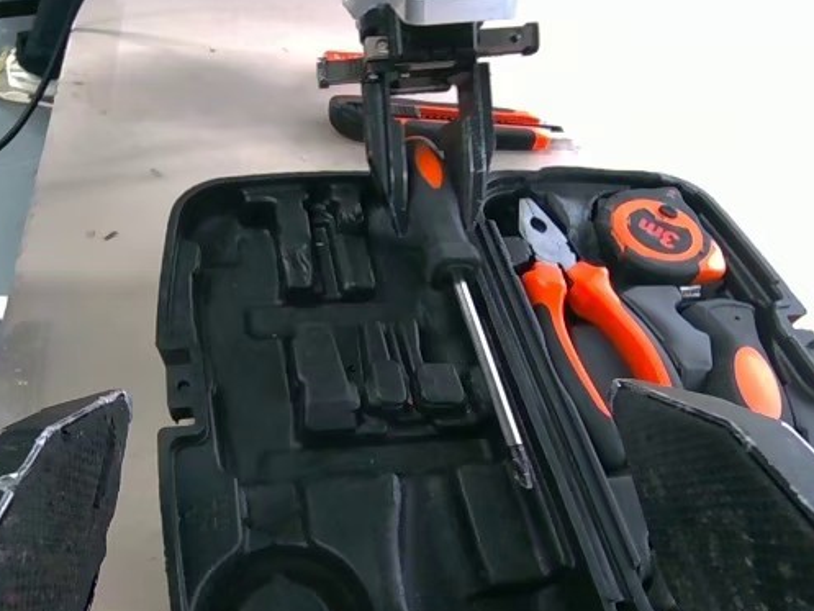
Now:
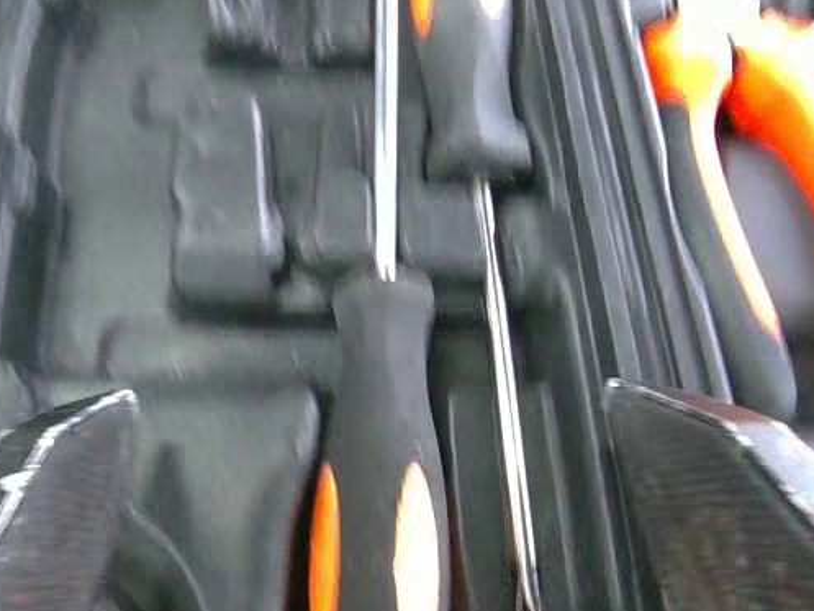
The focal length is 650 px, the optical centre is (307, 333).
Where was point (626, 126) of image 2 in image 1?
[521, 323]
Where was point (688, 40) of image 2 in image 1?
[543, 273]
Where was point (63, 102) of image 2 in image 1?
[207, 328]
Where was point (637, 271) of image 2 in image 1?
[540, 395]
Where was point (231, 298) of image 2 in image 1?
[334, 430]
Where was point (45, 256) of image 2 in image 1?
[221, 416]
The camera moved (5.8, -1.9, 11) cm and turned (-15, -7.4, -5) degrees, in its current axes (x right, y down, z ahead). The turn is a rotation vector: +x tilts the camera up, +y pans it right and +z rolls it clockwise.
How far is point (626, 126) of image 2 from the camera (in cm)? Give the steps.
Match in image 1: (521, 323)
Lens distortion: small
Without the rotation = (521, 323) rotated by (15, 7.4, 5) degrees = (637, 167)
Parallax in y = 167 - 126 = 41 px
Pixels from centre = 167 - 333 = -166 px
Depth = (focal length × move down - pixels from centre × move ahead) / parallax = (650 × (-1.9) - (-166) × 11) / 41 = (-1235 - (-1826)) / 41 = 591 / 41 = 14.4 cm
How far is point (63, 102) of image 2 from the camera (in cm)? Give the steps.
Match in image 1: (207, 328)
Lens distortion: small
Without the rotation = (207, 328) rotated by (15, 7.4, 5) degrees = (298, 149)
Parallax in x = 298 - 63 = 235 px
Pixels from centre = 298 - 307 = -9 px
Depth = (focal length × move right - pixels from centre × move ahead) / parallax = (650 × 5.8 - (-9) × 11) / 235 = (3770 - (-99)) / 235 = 3869 / 235 = 16.5 cm
